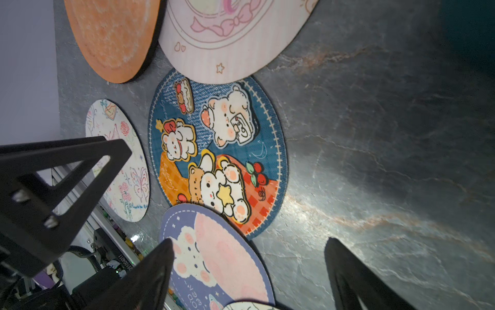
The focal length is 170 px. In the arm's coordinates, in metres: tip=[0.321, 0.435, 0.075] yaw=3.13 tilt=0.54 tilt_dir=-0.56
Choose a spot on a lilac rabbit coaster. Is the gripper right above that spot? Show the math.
Lilac rabbit coaster: at (214, 255)
Spot straight below the gripper: (280, 203)
Gap right in the image ≈ -0.078 m
Gap up in the image ≈ -0.081 m
Image right, in the arm's axes = (cos(yaw), sin(yaw)) = (cos(3.13), sin(3.13)) = (-1.000, 0.012)
Image up, in the arm's axes = (-sin(yaw), cos(yaw)) = (-0.012, -1.000)
Move = gap right × image right + gap up × image up = -0.078 × (-1.000, 0.012) + (-0.081) × (-0.012, -1.000) = (0.079, 0.080) m
Target = tip + move = (0.321, 0.435) + (0.079, 0.080) = (0.400, 0.515) m
Length of the move = √(0.079² + 0.080²) = 0.112 m
Lined up (within 0.02 m)? 0.112 ≥ 0.02, so no
